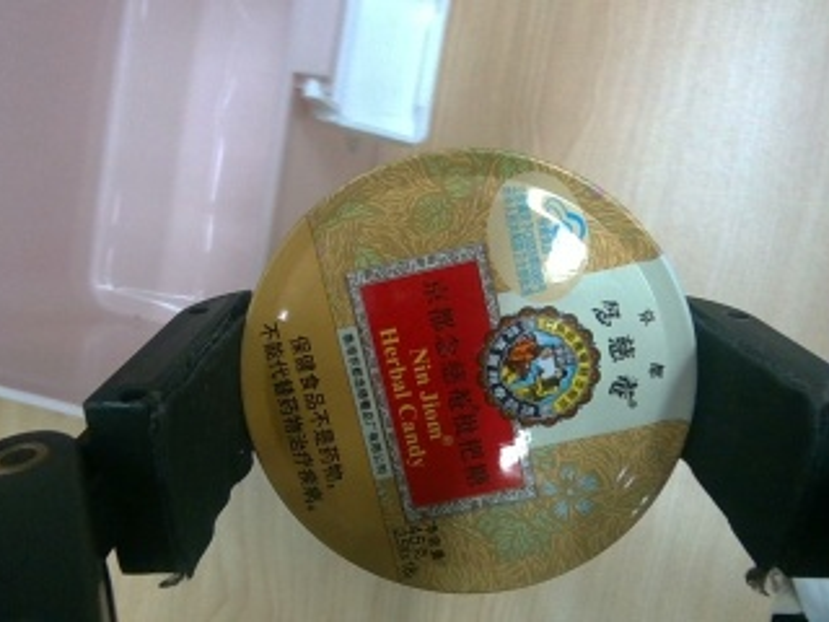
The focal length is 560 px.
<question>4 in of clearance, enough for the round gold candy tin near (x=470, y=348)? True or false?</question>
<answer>true</answer>
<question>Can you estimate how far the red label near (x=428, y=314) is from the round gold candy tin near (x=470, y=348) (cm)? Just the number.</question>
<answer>0.8</answer>
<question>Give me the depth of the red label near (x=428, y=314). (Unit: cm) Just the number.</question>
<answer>8.3</answer>
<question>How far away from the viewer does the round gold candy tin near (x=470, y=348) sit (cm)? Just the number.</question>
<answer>8.3</answer>
